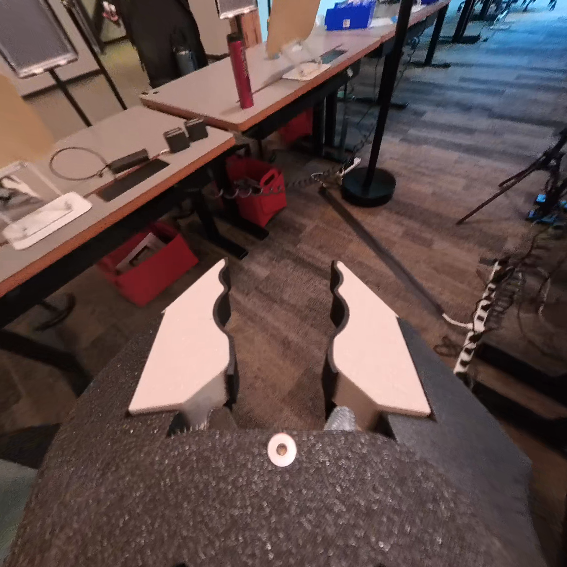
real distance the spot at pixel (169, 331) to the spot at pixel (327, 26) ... 7.6 feet
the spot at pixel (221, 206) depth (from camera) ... 6.0 feet
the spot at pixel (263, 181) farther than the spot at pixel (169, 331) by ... 4.4 feet
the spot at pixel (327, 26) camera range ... 5.2 feet
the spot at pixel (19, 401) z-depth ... 3.7 feet
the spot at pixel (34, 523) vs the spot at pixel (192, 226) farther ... the spot at pixel (192, 226)
